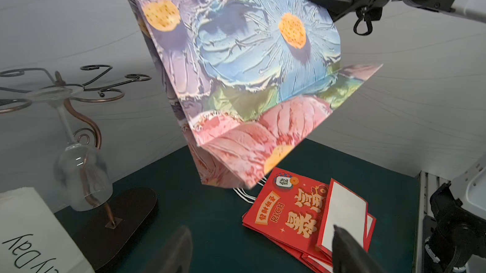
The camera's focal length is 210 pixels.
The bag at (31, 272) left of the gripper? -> Yep
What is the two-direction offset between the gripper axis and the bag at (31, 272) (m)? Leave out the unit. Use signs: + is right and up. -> -0.264, -0.164
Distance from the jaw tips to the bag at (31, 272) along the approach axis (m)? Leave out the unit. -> 0.077
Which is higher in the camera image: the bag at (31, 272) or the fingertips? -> The fingertips
